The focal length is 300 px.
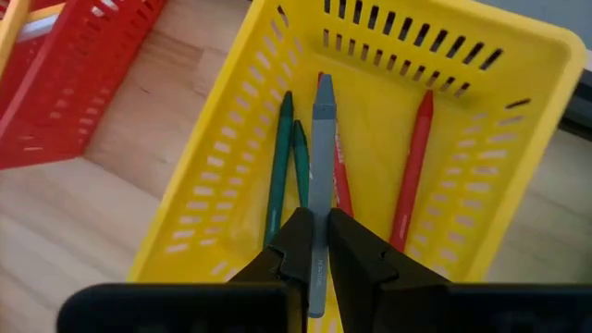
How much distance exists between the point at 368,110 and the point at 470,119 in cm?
4.9

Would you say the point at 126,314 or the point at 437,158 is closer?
the point at 126,314

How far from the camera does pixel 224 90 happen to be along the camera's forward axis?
0.385 feet

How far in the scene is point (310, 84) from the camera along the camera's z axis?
0.548ft

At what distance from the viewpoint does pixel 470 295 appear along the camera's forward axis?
3.5cm

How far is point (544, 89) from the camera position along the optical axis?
0.342ft

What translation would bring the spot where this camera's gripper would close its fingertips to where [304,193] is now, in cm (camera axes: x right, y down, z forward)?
(-0.4, -0.5, 5.0)

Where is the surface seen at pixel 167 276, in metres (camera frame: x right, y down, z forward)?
(-0.056, 0.049, 0.134)

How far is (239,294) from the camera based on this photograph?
0.114 feet

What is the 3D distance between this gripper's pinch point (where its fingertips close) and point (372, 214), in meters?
0.06

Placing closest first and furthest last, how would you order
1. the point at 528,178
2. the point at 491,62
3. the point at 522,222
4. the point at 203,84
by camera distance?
the point at 528,178
the point at 491,62
the point at 522,222
the point at 203,84

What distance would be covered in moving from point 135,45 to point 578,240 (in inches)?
10.25

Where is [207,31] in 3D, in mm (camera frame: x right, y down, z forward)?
(-52, -83, 183)

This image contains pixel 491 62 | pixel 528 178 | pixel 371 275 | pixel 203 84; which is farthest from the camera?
pixel 203 84

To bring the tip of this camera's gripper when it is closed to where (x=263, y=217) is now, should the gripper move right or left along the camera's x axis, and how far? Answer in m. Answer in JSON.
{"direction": "left", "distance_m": 0.027}

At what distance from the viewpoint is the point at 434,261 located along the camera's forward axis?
0.12 meters

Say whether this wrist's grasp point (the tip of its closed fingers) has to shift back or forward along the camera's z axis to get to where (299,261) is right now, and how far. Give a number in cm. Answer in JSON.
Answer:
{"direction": "back", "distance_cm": 4.2}

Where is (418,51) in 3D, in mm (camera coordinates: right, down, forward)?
(56, -52, 133)

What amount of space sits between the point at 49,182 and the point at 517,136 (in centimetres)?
25.6

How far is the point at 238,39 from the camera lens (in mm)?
118

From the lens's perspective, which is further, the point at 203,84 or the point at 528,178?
the point at 203,84

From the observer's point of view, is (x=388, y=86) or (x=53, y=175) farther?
(x=53, y=175)

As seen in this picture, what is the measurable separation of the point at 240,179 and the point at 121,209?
0.277 feet

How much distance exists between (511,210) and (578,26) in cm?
12.2

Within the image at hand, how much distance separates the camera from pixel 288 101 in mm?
163

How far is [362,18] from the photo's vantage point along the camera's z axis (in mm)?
131

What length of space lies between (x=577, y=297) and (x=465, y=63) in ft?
0.39
